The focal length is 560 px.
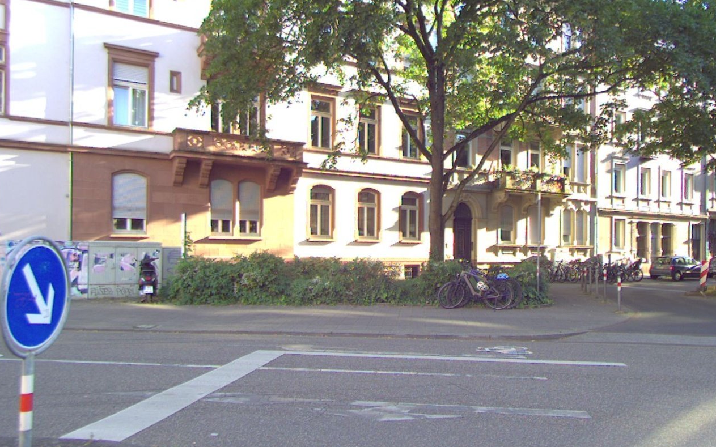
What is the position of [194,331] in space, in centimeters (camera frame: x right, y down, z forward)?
(-309, 197, 1058)

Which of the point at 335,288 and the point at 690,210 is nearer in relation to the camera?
the point at 335,288

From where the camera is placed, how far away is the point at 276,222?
77.8 ft

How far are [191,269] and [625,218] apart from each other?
29894 millimetres

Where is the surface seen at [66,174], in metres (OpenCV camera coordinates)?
(-10.25, -1.66, 19.99)

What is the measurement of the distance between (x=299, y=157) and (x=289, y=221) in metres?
2.69

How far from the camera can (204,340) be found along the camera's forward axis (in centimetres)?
936

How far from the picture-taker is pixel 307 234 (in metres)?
24.5

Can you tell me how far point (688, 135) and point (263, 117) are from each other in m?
13.9

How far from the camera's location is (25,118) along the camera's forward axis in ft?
64.2

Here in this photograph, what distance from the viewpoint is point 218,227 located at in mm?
22802

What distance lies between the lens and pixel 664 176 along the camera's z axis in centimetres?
3801

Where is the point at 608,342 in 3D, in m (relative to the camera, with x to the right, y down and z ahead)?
(4.37, 2.00, 9.56)

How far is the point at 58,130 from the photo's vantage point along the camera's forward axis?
20.0m

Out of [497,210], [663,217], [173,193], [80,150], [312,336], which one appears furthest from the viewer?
[663,217]

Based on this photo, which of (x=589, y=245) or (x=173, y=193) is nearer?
(x=173, y=193)

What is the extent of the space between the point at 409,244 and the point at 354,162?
4793mm

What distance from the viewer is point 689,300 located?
1660cm

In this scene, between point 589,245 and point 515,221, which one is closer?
point 515,221

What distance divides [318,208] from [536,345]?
17.0 metres

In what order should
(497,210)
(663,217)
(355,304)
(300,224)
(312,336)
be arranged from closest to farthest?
1. (312,336)
2. (355,304)
3. (300,224)
4. (497,210)
5. (663,217)

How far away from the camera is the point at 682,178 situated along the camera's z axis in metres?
39.5

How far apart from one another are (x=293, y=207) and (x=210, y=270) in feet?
31.3
